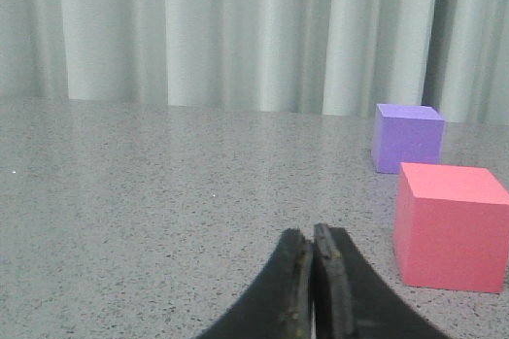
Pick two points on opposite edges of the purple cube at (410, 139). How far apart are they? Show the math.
Real size ≈ 6.8 cm
Opposite edges: (374, 137), (441, 142)
Size in the image = √((441 − 374)² + (142 − 137)²) = 67 px
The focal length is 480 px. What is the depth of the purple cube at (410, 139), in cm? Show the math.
Depth = focal length × real size / size in the image = 480 × 6.8 / 67 = 48.7 cm
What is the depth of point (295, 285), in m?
0.090
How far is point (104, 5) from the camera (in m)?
0.686
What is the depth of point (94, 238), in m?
0.333
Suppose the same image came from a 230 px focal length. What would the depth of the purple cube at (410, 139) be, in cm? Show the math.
Depth = focal length × real size / size in the image = 230 × 6.8 / 67 = 23.3 cm
